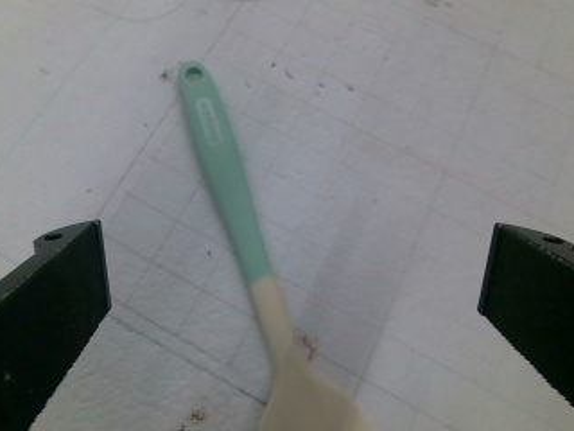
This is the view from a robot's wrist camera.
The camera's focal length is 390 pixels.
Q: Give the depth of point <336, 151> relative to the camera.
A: 7.1 inches.
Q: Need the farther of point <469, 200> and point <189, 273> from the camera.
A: Point <469, 200>.
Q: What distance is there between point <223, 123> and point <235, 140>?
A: 0.4 inches.
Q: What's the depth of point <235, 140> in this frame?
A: 6.9 inches.
